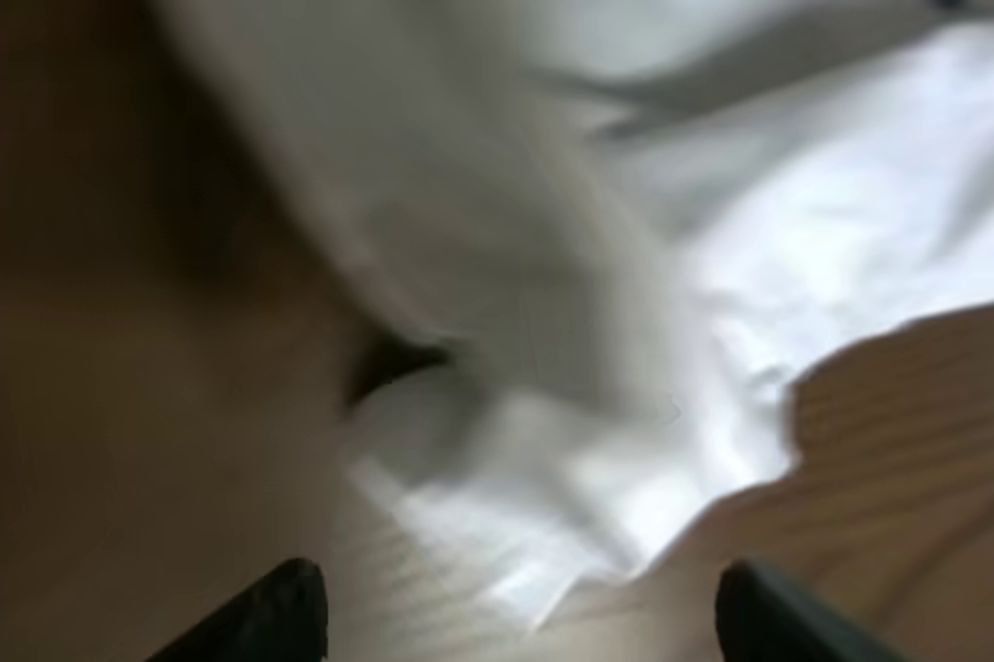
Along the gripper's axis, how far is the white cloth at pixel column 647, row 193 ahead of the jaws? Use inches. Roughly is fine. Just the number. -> 3
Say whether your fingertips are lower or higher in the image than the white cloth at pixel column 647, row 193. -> lower
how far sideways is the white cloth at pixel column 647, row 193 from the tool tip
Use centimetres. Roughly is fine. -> right: 3
